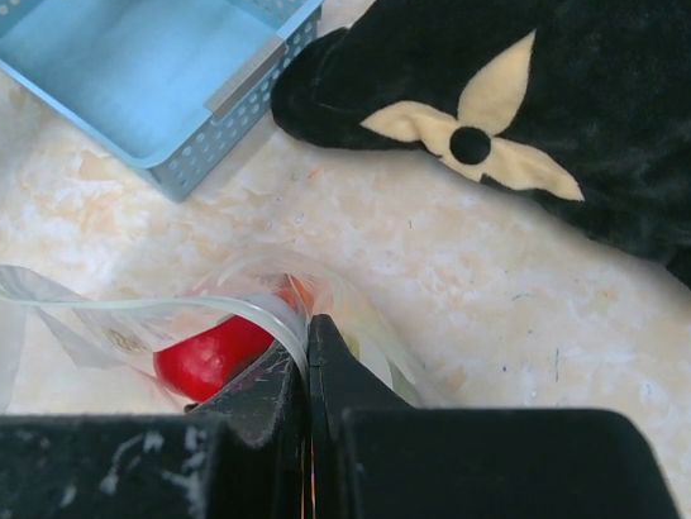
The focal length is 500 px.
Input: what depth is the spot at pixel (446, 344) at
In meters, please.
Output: 0.376
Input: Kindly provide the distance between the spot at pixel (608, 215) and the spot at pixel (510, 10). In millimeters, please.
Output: 152
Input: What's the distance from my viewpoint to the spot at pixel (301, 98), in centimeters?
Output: 38.0
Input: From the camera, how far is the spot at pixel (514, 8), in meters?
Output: 0.288
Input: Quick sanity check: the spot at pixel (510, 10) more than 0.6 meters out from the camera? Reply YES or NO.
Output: NO
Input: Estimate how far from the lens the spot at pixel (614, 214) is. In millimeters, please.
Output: 341
